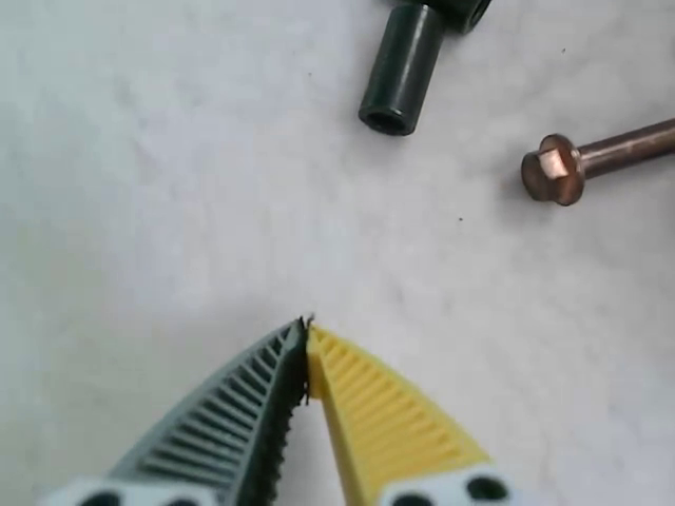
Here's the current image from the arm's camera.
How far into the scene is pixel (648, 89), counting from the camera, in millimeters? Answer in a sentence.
The distance from the camera to pixel (648, 89) is 144 millimeters.

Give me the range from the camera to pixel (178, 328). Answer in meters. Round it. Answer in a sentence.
The distance between the lens and pixel (178, 328) is 0.15 meters.

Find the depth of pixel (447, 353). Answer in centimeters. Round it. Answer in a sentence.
The distance from the camera to pixel (447, 353) is 14 centimeters.

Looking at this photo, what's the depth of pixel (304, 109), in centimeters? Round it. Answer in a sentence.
Pixel (304, 109) appears at a camera distance of 15 centimeters.

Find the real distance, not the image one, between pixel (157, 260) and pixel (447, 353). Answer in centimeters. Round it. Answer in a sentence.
A straight line from pixel (157, 260) to pixel (447, 353) would be 9 centimeters long.

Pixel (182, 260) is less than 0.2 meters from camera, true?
Yes.

